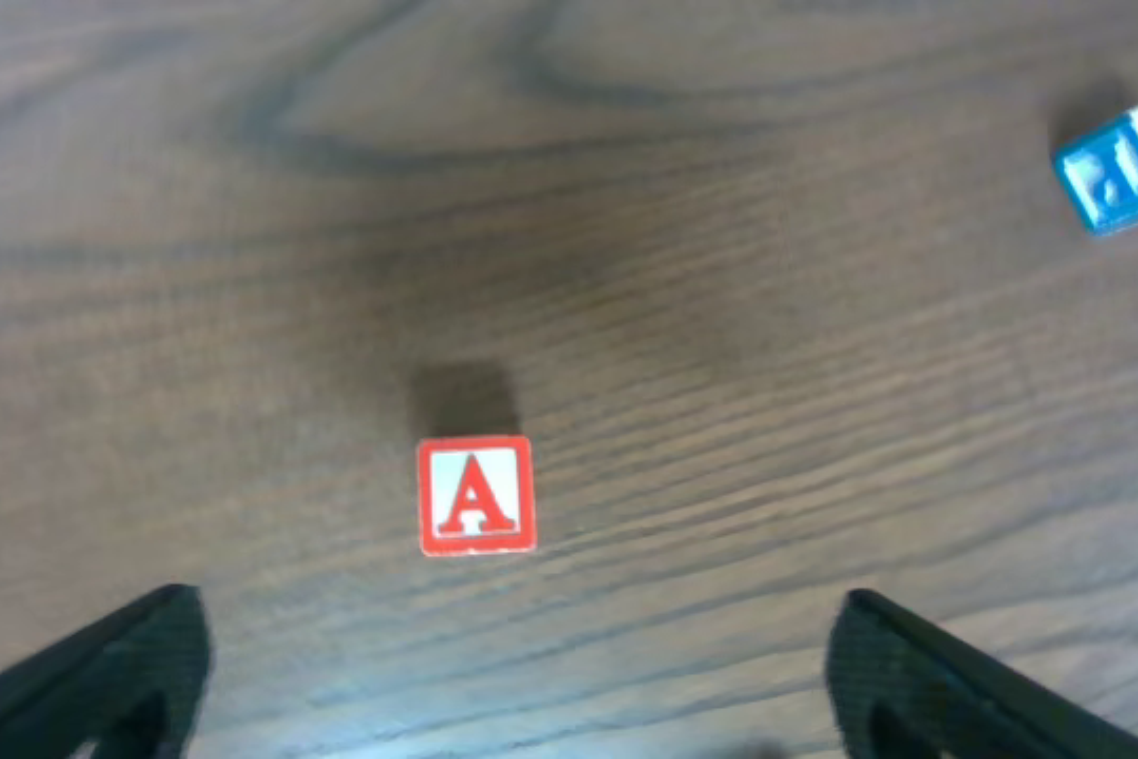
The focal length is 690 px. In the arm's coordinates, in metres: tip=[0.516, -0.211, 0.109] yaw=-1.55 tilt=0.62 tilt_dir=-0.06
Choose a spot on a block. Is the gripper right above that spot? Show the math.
Block: pixel (477, 488)
Where the gripper would land: (488, 552)
Error right in the image ~ -0.004 m
Error up in the image ~ 0.019 m
Image right, in the arm's axes = (cos(yaw), sin(yaw)) = (cos(-1.55), sin(-1.55)) = (0.021, -1.000)
Image up, in the arm's axes = (-sin(yaw), cos(yaw)) = (1.000, 0.021)
Move = error right * image right + error up * image up = -0.004 * (0.021, -1.000) + 0.019 * (1.000, 0.021) = (0.019, 0.004) m
Target = tip + move = (0.516, -0.211) + (0.019, 0.004) = (0.535, -0.207) m
Distance to move = sqrt(0.019**2 + 0.004**2) = 0.019 m
Lined up (within 0.02 m)? 0.019 < 0.02, so yes
